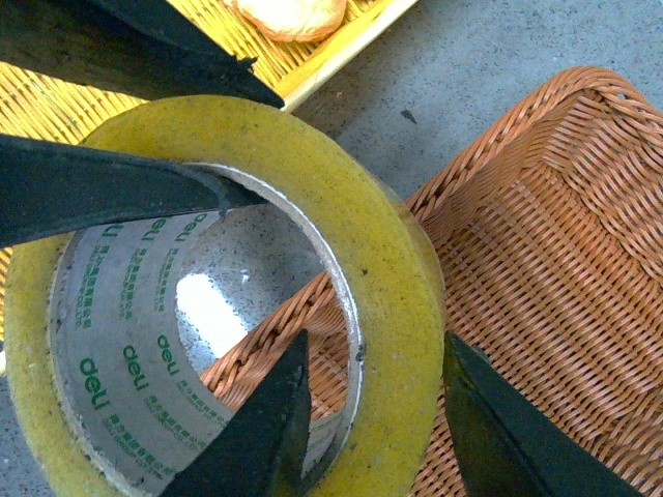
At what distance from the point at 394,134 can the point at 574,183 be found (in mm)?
126

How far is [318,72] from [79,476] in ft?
0.552

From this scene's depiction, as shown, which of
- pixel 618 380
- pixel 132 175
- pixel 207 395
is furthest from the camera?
pixel 618 380

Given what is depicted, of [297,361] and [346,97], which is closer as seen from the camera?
[297,361]

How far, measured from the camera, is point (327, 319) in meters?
0.224

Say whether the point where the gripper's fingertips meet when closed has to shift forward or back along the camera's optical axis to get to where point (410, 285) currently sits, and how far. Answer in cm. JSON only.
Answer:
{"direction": "back", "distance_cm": 1.7}

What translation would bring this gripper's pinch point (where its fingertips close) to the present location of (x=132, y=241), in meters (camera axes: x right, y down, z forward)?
(-0.064, -0.026, 0.015)

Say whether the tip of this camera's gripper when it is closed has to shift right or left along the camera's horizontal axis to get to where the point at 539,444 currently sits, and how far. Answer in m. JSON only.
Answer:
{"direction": "right", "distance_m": 0.025}

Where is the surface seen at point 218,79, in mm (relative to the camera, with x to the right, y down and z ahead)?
(-28, -42, 99)

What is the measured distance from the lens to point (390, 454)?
3.25 inches

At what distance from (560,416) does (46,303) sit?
0.962ft

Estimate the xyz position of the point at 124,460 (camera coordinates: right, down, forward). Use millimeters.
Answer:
(-50, 50, 98)

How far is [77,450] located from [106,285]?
4.1cm

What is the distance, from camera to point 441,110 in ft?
0.948

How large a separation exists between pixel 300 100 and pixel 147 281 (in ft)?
0.336

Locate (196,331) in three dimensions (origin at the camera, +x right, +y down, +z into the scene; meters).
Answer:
(-0.088, 0.051, 0.266)

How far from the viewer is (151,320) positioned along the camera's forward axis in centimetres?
13.1

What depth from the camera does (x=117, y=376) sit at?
11.4 cm

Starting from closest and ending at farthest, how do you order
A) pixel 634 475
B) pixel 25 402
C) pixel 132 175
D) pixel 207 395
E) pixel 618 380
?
pixel 132 175 < pixel 25 402 < pixel 207 395 < pixel 634 475 < pixel 618 380

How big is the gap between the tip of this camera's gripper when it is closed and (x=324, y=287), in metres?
0.102

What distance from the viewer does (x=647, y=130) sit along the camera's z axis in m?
0.230

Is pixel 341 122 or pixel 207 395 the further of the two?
pixel 341 122

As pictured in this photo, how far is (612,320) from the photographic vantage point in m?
0.275

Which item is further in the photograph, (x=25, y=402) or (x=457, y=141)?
(x=457, y=141)

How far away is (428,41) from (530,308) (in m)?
0.199

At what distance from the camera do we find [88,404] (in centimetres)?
10.2

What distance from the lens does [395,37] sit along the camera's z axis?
290mm
